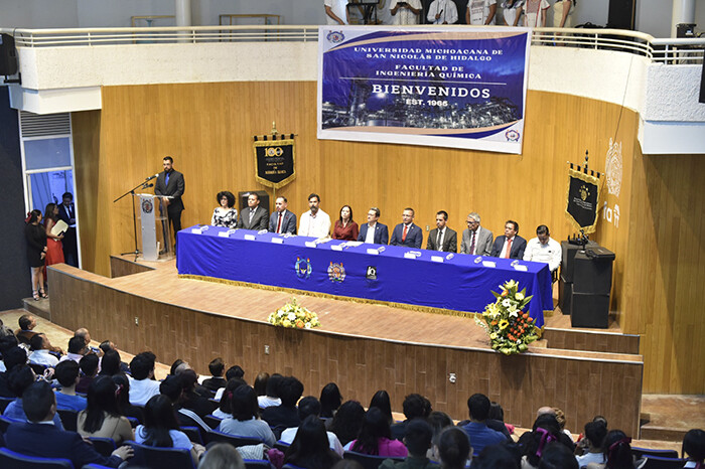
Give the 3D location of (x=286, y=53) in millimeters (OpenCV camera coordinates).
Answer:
(-1032, -2827, 13758)

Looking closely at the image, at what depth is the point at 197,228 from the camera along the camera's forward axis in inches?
454

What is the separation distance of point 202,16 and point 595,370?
10.1 metres

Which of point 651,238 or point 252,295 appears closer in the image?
point 651,238

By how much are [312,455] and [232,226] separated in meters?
7.54

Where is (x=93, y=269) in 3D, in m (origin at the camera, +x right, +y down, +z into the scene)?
(-3.98, 0.53, 13.50)

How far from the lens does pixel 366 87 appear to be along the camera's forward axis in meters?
13.4

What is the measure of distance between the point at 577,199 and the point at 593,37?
2159 millimetres

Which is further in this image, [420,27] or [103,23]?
[103,23]

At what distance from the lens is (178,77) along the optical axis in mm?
13258

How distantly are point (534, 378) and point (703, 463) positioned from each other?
3.57 m

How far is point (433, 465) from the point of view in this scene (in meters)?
4.55

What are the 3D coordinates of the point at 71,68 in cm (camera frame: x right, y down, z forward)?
(-392, -231, 1224)

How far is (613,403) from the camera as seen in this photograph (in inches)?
329

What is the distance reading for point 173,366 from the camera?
7.21 m

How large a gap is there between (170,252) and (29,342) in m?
4.72

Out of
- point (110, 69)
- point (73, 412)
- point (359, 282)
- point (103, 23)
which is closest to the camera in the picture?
point (73, 412)

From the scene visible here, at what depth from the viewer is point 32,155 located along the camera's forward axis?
12891 mm

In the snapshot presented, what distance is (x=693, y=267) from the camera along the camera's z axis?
909 centimetres

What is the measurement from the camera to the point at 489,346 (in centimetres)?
880

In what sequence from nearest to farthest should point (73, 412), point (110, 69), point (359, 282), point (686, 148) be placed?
point (73, 412) < point (686, 148) < point (359, 282) < point (110, 69)

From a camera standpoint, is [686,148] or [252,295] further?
[252,295]

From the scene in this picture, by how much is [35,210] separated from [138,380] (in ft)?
21.4
